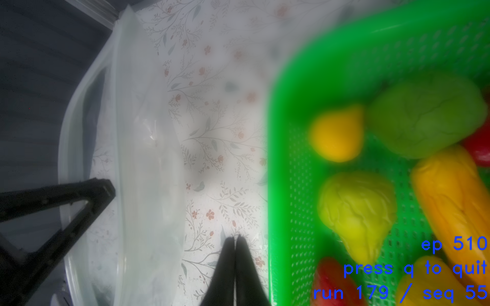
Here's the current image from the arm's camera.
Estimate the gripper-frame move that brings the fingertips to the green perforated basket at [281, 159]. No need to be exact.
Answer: Head 43 millimeters right, 8 millimeters up and 75 millimeters forward.
